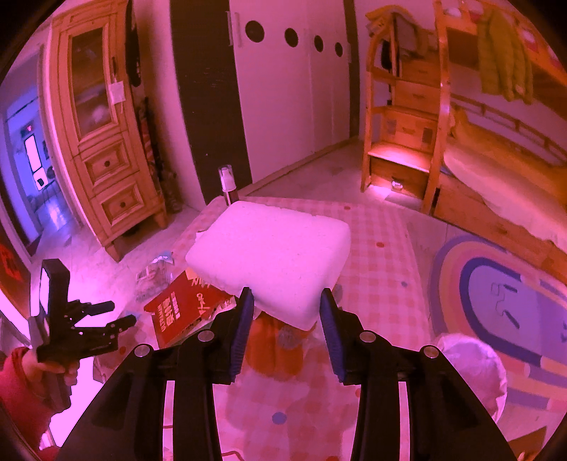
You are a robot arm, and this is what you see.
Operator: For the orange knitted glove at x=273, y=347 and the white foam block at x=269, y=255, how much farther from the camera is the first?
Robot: approximately 1.8 inches
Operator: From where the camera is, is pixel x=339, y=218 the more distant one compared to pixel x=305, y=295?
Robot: yep
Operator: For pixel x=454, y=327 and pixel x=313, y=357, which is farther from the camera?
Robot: pixel x=454, y=327
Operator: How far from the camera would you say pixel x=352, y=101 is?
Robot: approximately 80.2 inches
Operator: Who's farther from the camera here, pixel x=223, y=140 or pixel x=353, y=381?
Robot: pixel x=223, y=140
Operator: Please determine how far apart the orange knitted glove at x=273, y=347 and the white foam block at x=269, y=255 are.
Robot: approximately 3.9 inches
